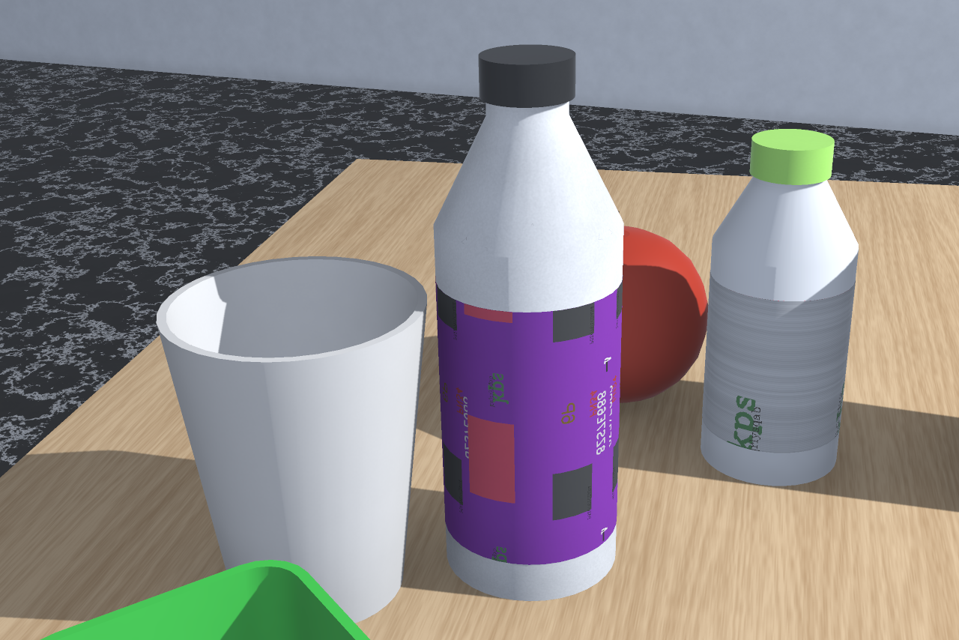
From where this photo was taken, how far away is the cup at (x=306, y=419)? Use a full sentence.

The camera depth at the cup at (x=306, y=419) is 0.369 m.

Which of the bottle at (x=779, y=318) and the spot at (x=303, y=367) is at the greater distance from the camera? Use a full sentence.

When the bottle at (x=779, y=318) and the spot at (x=303, y=367) are compared by camera distance, the farther is the bottle at (x=779, y=318).

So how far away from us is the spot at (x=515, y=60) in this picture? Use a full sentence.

In camera coordinates, the spot at (x=515, y=60) has a depth of 0.373 m.

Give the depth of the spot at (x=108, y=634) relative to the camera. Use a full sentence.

In this image, the depth of the spot at (x=108, y=634) is roughly 0.312 m.

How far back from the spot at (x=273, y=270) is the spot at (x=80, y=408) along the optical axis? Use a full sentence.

In this image, the spot at (x=80, y=408) is behind the spot at (x=273, y=270) by roughly 0.131 m.

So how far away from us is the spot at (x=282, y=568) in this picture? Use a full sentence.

The image puts the spot at (x=282, y=568) at a depth of 0.330 m.

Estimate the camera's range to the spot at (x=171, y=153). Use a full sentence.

Looking through the camera, the spot at (x=171, y=153) is about 3.576 m away.

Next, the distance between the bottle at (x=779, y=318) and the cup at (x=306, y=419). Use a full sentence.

Measured in 3D, the distance from the bottle at (x=779, y=318) to the cup at (x=306, y=419) is 0.190 m.

